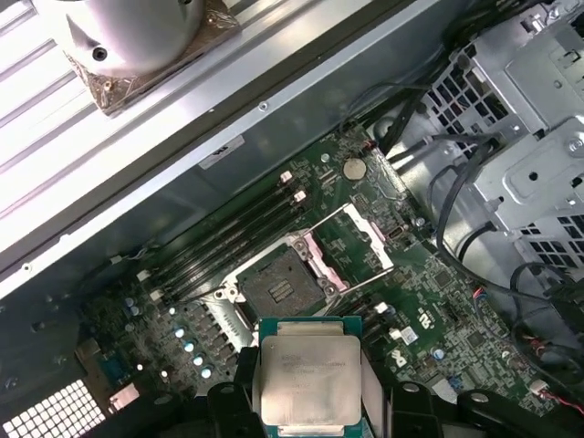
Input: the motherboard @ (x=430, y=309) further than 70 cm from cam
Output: no
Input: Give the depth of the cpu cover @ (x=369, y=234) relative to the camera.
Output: about 31.0 cm
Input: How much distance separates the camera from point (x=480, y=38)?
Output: about 24.7 cm
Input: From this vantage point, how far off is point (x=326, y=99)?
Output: about 24.1 cm
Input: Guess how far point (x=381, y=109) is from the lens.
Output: about 33.9 cm
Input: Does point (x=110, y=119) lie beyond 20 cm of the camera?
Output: yes
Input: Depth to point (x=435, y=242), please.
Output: about 31.6 cm
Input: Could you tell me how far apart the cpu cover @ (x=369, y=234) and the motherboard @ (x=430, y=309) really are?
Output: about 8.5 cm
